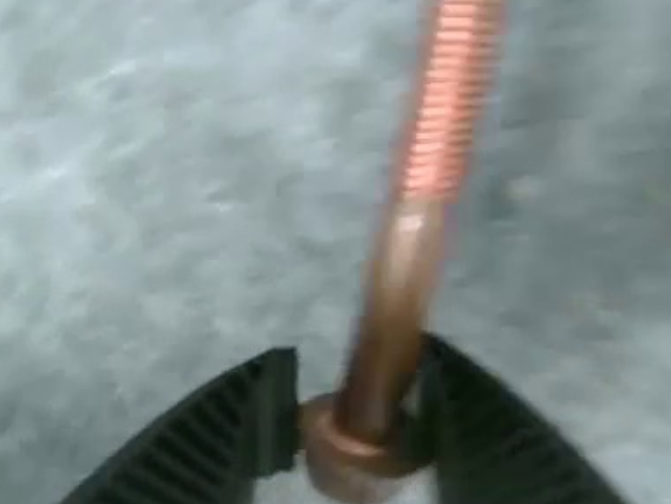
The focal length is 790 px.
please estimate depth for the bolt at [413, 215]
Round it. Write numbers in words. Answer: Four inches
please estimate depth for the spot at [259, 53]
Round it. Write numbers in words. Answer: Six inches
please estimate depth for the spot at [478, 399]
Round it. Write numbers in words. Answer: Four inches
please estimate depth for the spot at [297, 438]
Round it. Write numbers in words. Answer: Five inches
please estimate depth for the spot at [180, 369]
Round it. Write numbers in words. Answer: Seven inches
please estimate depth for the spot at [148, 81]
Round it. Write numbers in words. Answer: Six inches
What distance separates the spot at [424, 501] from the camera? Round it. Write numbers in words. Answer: Eight inches
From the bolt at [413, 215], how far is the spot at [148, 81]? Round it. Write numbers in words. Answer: Three inches
